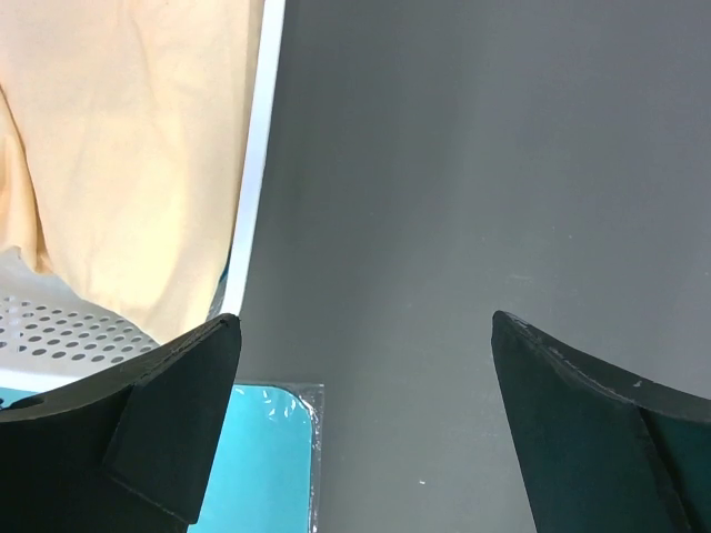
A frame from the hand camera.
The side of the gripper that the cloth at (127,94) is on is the left.
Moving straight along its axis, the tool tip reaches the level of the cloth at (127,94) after 5.7 inches.
